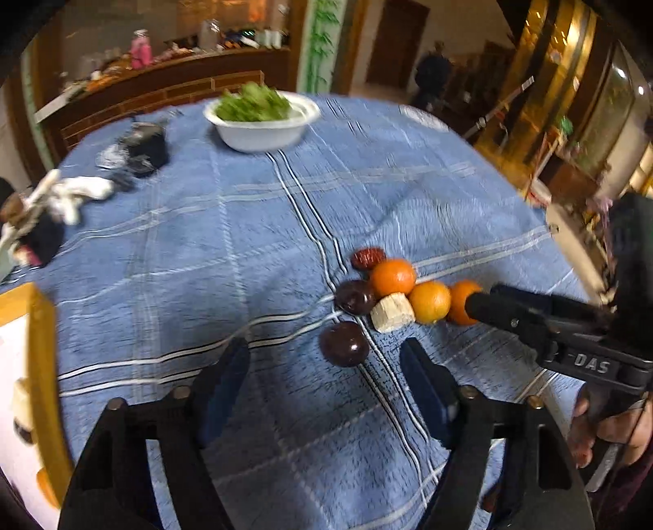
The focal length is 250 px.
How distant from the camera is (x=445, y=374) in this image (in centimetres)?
8.3

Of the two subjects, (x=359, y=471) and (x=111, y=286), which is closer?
(x=359, y=471)

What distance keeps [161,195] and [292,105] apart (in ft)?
0.729

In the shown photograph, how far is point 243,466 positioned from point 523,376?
0.757 feet

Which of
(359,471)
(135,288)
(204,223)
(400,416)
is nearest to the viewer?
(359,471)

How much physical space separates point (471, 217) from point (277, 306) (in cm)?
25.6

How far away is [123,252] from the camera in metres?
0.171

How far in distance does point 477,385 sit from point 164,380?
0.220m

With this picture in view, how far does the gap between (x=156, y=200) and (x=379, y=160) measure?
0.927 feet

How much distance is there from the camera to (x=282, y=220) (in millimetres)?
218

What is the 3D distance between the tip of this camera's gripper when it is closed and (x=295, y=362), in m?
0.032

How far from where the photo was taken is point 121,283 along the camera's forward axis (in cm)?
15.6

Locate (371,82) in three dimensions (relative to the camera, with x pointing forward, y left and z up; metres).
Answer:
(3.523, -0.836, 3.472)

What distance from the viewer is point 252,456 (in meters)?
0.111

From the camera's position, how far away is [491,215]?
0.284m

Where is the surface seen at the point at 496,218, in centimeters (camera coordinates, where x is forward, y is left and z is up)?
(28.3, -23.7, 7.8)

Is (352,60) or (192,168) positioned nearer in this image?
(192,168)

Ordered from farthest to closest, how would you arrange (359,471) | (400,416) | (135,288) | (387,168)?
(387,168), (135,288), (400,416), (359,471)

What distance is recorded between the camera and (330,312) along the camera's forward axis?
0.172m

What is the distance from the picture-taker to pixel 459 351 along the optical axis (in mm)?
169

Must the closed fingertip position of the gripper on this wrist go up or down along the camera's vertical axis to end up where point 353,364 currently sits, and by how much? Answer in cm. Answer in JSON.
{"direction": "down", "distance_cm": 2.0}

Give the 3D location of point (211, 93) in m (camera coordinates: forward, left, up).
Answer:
(0.717, 0.445, 0.707)

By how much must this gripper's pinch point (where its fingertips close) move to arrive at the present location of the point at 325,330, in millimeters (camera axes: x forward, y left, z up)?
(27, 0, -1)

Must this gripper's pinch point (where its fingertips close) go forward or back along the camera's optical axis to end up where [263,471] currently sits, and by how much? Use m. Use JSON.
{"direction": "back", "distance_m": 0.025}

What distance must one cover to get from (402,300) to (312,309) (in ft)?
0.201

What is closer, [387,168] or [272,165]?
[272,165]

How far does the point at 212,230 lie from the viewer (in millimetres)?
198
